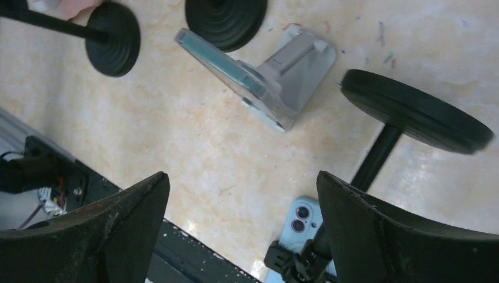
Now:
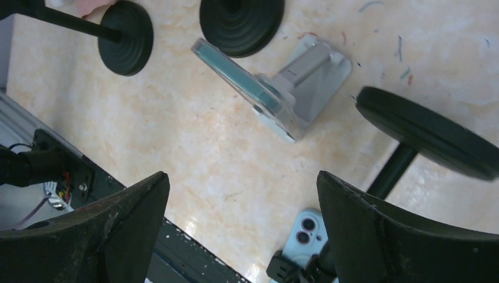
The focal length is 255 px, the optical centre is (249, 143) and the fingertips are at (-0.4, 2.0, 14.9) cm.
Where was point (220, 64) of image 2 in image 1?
[205, 53]
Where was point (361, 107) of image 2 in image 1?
[346, 90]
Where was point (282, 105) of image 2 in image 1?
[266, 88]
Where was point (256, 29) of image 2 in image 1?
[242, 22]
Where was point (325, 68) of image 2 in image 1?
[310, 57]
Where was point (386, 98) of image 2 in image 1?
[368, 78]
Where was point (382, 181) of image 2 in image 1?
[370, 164]
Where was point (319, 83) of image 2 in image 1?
[305, 72]
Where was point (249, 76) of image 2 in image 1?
[232, 61]
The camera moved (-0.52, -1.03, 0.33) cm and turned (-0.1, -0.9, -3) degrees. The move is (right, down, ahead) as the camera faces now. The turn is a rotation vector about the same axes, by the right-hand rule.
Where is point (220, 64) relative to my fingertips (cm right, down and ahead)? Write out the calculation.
Match in image 1: (205, 53)
Lens distortion: small, but the shift is too small to rely on once the turn is undone
Depth by eye ≈ 15.2 cm
Right of the camera = (x − centre x) × depth / focal length = (220 − 249) × 15.2 / 255 = -1.7 cm
Down from the camera = (y − centre y) × depth / focal length = (64 − 143) × 15.2 / 255 = -4.7 cm
From the fingertips = (right, down, depth) − fingertips = (-1.7, -4.7, 15.2) − (-0.4, 2.0, 14.9) = (-1.3, -6.7, 0.3) cm
Is that point where the fingertips would close? no
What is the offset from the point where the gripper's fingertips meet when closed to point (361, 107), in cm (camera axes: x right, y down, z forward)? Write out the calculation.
Match in image 1: (346, 90)
Lens distortion: small
Without the rotation = (346, 90) rotated by (0.1, 0.9, 3) degrees = (353, 94)
Shift in y = 94 − 107 = -13 px
Pixels from centre = 94 − 143 = -49 px
Depth = (focal length × move down − pixels from centre × move ahead) / shift = (255 × (-1.03) − (-49) × 0.33) / (-13) = (-262.65 − (-16.17)) / (-13) = -246.48 / (-13) = 19.0 cm
Right of the camera = (x − centre x) × depth / focal length = (361 − 249) × 19.0 / 255 = 8.3 cm
Down from the camera = (y − centre y) × depth / focal length = (107 − 143) × 19.0 / 255 = -2.7 cm
From the fingertips = (right, down, depth) − fingertips = (8.3, -2.7, 19.0) − (-0.4, 2.0, 14.9) = (8.7, -4.7, 4.1) cm
Is that point where the fingertips would close? no
